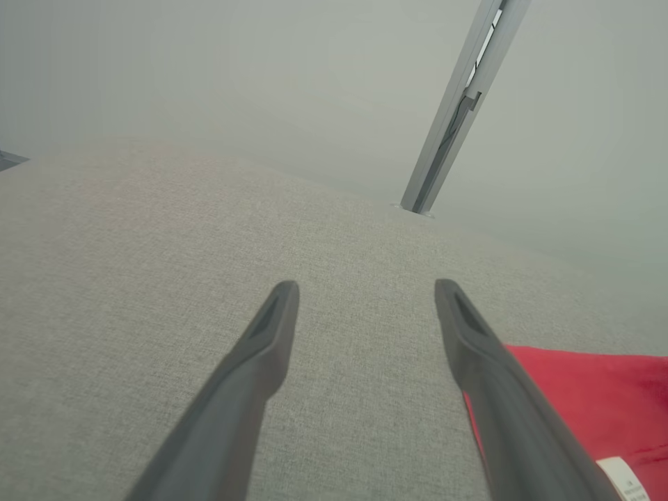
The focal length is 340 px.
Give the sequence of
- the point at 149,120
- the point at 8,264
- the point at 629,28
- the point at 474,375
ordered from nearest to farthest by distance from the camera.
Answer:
the point at 474,375 → the point at 8,264 → the point at 629,28 → the point at 149,120

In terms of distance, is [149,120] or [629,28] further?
[149,120]

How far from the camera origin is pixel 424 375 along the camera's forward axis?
0.232 meters

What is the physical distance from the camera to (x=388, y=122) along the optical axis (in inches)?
24.95

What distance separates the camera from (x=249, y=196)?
14.88 inches

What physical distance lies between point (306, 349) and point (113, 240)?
17.3 centimetres

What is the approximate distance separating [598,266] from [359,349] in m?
0.775

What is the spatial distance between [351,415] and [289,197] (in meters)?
0.258

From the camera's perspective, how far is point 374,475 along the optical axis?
181 mm

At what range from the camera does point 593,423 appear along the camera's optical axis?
214 millimetres

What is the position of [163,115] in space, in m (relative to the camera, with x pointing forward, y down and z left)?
(0.717, -0.271, 0.343)

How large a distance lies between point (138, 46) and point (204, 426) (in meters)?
0.781

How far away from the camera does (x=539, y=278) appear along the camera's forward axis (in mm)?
379

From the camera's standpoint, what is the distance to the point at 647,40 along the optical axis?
478 millimetres

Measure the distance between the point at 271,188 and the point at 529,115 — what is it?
49.5cm

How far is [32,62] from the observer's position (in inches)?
27.64

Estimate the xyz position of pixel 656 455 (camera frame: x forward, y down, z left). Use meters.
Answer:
(0.202, 0.138, -0.214)

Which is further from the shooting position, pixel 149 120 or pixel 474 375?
pixel 149 120

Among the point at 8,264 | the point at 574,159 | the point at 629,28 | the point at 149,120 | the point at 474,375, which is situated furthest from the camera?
the point at 149,120

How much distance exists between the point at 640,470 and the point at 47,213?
1.520 feet

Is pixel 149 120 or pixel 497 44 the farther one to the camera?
pixel 149 120

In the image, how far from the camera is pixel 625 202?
637 mm

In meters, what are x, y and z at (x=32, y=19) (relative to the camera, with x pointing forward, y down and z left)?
(0.649, -0.430, 0.561)
